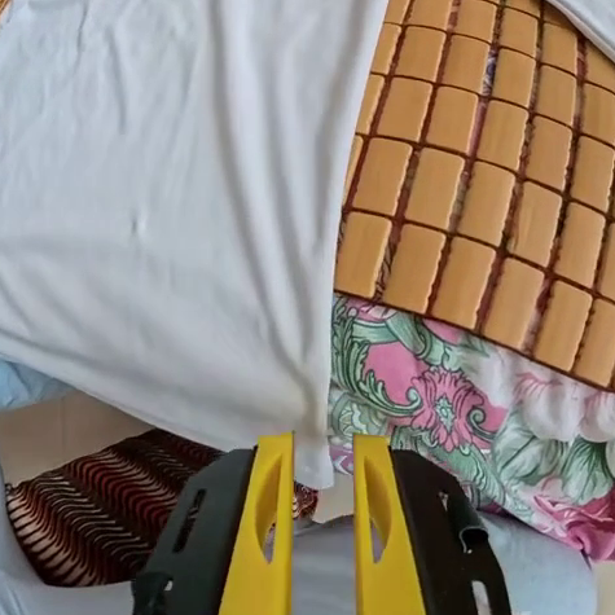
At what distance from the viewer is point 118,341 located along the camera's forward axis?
0.926 feet

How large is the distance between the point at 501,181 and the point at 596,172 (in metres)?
0.07

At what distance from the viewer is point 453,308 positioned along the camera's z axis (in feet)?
0.65

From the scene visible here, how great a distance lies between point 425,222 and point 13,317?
1.329 feet

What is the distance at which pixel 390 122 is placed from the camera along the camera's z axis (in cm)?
21.6

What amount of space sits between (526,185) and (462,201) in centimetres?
4.0

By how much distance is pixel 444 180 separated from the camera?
0.20 meters

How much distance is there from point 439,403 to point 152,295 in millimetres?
213

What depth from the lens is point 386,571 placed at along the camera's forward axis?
5.8 cm

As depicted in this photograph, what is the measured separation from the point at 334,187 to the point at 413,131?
60 mm

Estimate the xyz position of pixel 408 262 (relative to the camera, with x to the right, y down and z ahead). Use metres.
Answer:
(0.056, -0.028, 0.206)

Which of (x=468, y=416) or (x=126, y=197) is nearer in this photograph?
(x=468, y=416)

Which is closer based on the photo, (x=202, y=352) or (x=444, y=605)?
(x=444, y=605)

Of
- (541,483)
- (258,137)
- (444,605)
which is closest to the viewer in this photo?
(444,605)

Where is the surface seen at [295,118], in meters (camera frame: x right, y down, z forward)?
(-0.008, -0.122, 0.227)

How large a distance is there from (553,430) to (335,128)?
221 millimetres

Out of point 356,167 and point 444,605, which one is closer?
point 444,605

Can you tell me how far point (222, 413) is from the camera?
256mm

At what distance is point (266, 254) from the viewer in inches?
8.99

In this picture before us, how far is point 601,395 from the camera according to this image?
6.80 inches

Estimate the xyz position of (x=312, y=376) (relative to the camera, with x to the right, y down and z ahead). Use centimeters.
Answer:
(0.3, 4.1, 21.9)

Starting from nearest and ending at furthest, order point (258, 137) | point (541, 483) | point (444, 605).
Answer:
point (444, 605) → point (541, 483) → point (258, 137)

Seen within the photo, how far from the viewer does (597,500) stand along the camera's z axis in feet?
0.52
